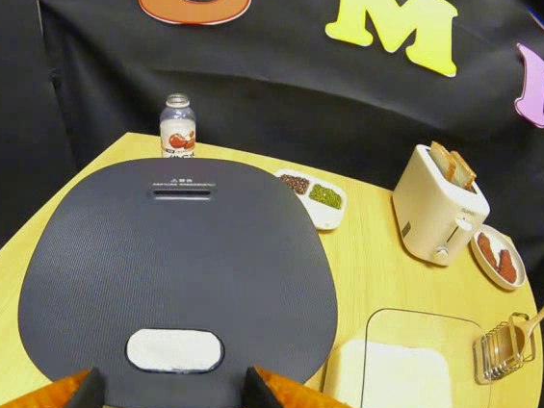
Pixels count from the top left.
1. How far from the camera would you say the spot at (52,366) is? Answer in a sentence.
Looking through the camera, the spot at (52,366) is about 10.3 cm away.
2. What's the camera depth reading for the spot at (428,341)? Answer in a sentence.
The distance from the camera to the spot at (428,341) comes out to 34.4 cm.
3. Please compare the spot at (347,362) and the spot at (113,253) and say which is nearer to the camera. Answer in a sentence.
In this photo, of the spot at (347,362) and the spot at (113,253), the one closer to the camera is the spot at (113,253).
